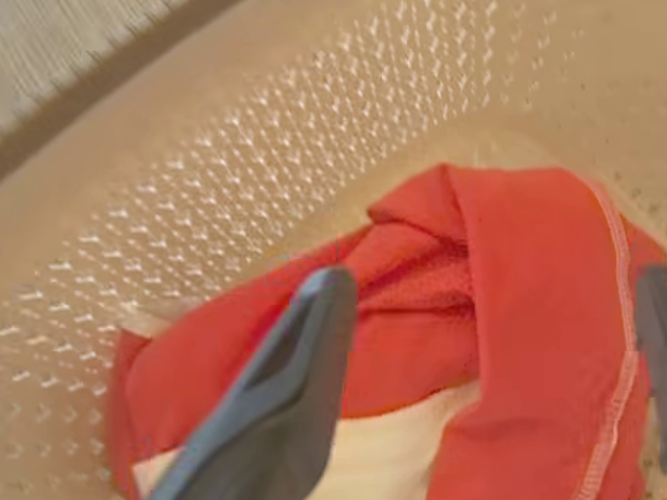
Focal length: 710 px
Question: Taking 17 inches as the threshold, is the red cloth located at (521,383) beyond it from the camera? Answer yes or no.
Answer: No

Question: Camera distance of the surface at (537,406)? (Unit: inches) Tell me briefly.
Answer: Around 9.3 inches.

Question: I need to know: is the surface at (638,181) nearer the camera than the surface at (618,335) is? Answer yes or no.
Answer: No

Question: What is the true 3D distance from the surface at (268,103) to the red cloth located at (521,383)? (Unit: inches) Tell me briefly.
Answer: About 5.2 inches.

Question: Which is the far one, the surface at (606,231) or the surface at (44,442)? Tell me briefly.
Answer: The farther one is the surface at (44,442).

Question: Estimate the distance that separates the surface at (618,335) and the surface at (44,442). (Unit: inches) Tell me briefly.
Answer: Close to 7.9 inches.

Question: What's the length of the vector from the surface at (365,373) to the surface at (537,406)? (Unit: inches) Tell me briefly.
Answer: Looks like 2.4 inches.

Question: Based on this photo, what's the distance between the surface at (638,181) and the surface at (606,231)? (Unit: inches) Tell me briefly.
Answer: Around 2.9 inches.

